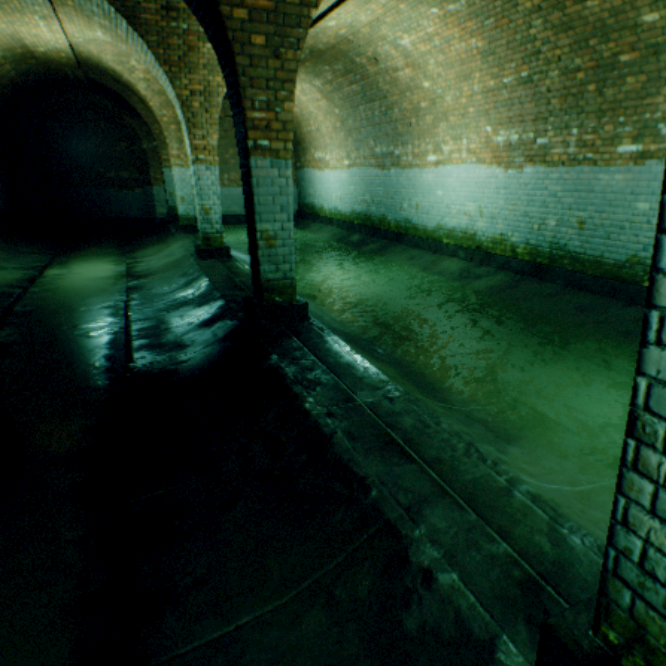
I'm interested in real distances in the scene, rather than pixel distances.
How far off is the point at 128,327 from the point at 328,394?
4.18 metres

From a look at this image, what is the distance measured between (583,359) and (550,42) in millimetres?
4627

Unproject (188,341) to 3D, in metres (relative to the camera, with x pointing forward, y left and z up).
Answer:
(6.01, 1.70, -0.11)

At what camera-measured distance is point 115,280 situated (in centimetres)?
1056

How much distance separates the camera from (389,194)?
1269cm

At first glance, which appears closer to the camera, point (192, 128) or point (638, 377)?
point (638, 377)

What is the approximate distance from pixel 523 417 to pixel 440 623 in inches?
98.1

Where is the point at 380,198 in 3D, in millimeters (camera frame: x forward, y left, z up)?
(13211, -1391, 3732)

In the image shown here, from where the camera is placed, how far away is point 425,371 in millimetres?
4950

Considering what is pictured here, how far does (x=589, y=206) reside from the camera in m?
6.81

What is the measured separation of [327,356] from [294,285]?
135 centimetres

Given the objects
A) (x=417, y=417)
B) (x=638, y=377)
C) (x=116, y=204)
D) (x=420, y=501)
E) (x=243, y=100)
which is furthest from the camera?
(x=116, y=204)

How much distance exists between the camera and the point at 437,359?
536 cm

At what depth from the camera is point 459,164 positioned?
9636 millimetres

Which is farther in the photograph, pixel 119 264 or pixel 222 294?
pixel 119 264

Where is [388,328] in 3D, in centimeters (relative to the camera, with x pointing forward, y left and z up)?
(653, -79, 6)

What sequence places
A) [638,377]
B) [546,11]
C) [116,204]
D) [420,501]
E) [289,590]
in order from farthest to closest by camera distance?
[116,204] → [546,11] → [420,501] → [289,590] → [638,377]

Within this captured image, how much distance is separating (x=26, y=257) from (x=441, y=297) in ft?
33.9

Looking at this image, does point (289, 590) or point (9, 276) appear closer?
point (289, 590)

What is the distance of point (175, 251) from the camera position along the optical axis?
12.0m

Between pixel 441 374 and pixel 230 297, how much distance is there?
342 centimetres

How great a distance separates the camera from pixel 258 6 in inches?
176

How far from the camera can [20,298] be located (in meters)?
9.02
